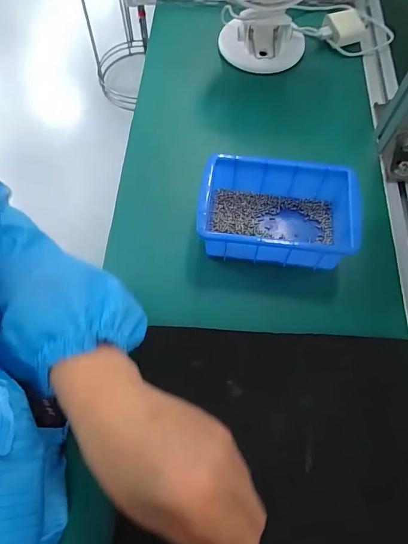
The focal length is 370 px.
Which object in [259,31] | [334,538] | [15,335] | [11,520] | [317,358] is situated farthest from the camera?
[259,31]

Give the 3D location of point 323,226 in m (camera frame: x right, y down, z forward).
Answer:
(0.125, -0.048, 0.383)

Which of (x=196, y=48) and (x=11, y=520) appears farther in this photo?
(x=196, y=48)

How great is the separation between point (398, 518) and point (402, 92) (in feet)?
1.528

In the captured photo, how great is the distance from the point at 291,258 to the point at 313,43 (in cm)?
35.4

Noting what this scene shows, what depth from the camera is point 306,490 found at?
45.8 cm

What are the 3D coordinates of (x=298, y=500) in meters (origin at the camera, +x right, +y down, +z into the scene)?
(0.117, 0.285, 0.456)

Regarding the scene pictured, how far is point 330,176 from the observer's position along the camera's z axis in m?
0.365

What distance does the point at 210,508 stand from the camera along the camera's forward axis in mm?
187

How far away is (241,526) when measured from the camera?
0.191 metres

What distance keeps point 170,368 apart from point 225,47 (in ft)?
1.428

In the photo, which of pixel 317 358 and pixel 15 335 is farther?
pixel 317 358

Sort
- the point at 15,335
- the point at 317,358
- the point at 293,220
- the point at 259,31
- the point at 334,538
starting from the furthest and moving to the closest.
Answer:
the point at 259,31 > the point at 334,538 > the point at 293,220 > the point at 317,358 > the point at 15,335

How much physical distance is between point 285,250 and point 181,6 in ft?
1.461

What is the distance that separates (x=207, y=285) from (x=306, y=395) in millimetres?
139

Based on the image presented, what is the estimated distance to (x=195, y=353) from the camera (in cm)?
32.7

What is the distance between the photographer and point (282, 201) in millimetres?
395

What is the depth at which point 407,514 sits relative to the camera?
0.406 metres

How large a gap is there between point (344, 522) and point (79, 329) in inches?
15.92

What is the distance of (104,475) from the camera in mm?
206

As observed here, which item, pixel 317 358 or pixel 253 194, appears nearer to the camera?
pixel 317 358

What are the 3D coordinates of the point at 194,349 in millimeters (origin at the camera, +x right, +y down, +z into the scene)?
(-8, 70, 329)

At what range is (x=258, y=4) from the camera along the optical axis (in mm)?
445
